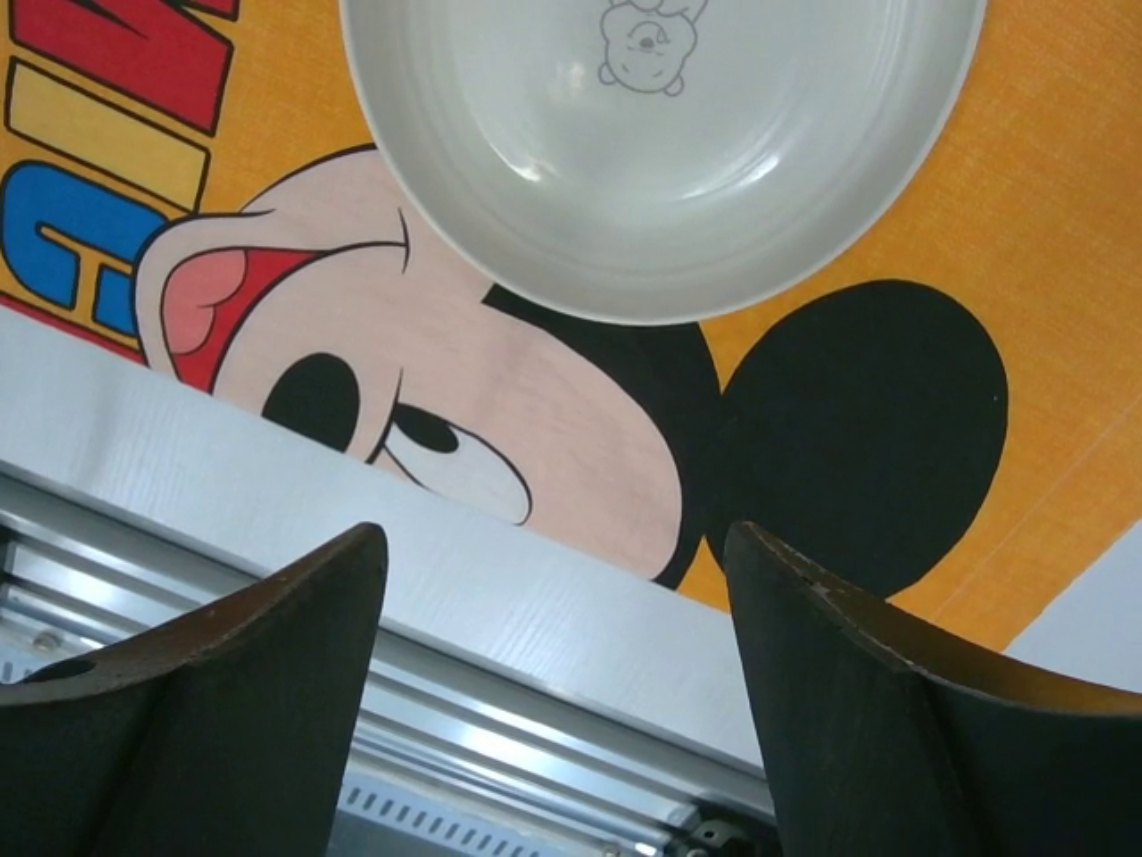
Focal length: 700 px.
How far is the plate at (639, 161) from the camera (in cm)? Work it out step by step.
True size ≈ 17.9 cm
Opposite edges: (389, 162), (921, 162)
Apparent size = 921 - 389 = 532 px
Distance = focal length · true size / apparent size = 700 · 17.9 / 532 = 23.6 cm
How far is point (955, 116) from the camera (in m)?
0.246
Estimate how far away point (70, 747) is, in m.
0.054
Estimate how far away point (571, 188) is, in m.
0.260
